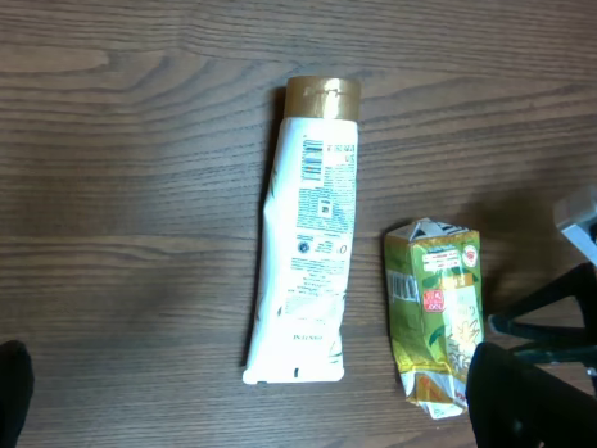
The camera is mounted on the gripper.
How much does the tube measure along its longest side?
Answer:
204 mm
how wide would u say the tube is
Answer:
58 mm
